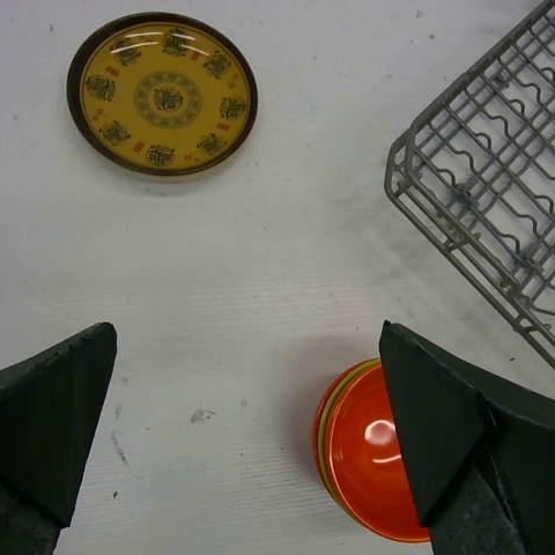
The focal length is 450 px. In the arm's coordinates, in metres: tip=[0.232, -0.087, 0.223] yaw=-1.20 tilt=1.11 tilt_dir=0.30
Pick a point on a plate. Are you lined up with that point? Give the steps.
Plate: at (162, 95)
Where the gripper would land if lowered straight down: (214, 381)
Gap right in the image ≈ -0.054 m
Gap up in the image ≈ 0.232 m
Image right, in the arm's axes = (cos(yaw), sin(yaw)) = (cos(-1.20), sin(-1.20)) = (0.362, -0.932)
Image up, in the arm's axes = (-sin(yaw), cos(yaw)) = (0.932, 0.362)
Move = gap right * image right + gap up * image up = -0.054 * (0.362, -0.932) + 0.232 * (0.932, 0.362) = (0.197, 0.134) m
New position = tip + move = (0.232, -0.087) + (0.197, 0.134) = (0.429, 0.047) m
Distance to move = sqrt(0.197^2 + 0.134^2) = 0.238 m
Lined up (within 0.02 m)? 0.238 >= 0.02, so no
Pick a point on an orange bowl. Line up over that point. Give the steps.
Orange bowl: at (365, 465)
Where the gripper would land if lowered straight down: (214, 381)
Gap right in the image ≈ 0.100 m
Gap up in the image ≈ -0.056 m
Image right, in the arm's axes = (cos(yaw), sin(yaw)) = (cos(-1.20), sin(-1.20)) = (0.362, -0.932)
Image up, in the arm's axes = (-sin(yaw), cos(yaw)) = (0.932, 0.362)
Move = gap right * image right + gap up * image up = 0.100 * (0.362, -0.932) + (-0.056) * (0.932, 0.362) = (-0.016, -0.113) m
New position = tip + move = (0.232, -0.087) + (-0.016, -0.113) = (0.216, -0.200) m
Distance to move = sqrt((-0.016)^2 + (-0.113)^2) = 0.114 m
Lined up to begin with (within 0.02 m)? 0.114 >= 0.02, so no
